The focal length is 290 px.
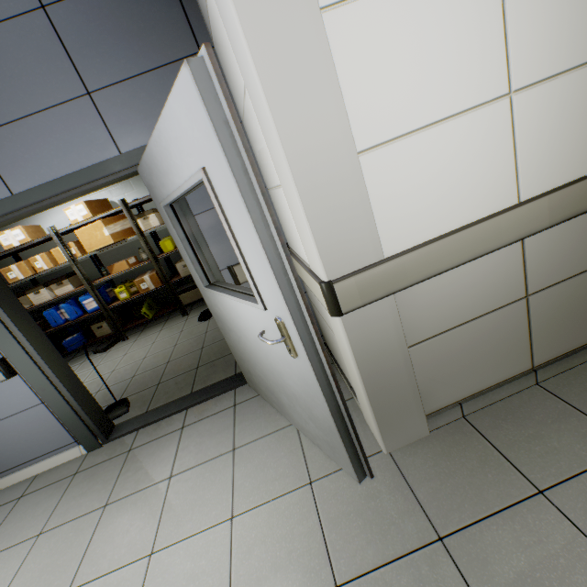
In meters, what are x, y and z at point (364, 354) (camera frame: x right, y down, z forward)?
(0.36, 0.31, 1.50)

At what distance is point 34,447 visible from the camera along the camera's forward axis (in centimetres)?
272

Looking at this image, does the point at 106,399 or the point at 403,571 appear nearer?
the point at 403,571

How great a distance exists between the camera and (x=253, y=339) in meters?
1.87

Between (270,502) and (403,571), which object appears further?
(270,502)

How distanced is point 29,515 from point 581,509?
3.57m

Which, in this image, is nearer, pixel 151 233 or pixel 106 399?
pixel 106 399

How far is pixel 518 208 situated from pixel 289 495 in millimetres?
1946

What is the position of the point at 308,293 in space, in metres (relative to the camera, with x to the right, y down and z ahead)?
(0.13, 0.00, 2.54)

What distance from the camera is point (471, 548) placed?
1233mm

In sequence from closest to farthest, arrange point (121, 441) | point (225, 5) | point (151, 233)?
point (225, 5), point (121, 441), point (151, 233)

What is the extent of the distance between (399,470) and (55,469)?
3.10m

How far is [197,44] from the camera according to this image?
203 centimetres

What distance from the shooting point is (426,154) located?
1278 mm

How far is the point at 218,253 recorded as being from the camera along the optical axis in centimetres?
247

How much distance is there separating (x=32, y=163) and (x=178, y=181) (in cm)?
140

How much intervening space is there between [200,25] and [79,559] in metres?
3.56

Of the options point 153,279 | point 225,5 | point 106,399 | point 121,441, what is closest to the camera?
point 225,5

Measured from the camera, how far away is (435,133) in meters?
1.26

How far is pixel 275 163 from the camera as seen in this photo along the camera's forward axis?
1358 mm

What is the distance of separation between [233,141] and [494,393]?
6.41 feet

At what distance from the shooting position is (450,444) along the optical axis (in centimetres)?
165

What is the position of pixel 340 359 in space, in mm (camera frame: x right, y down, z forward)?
(354, 491, 2199)
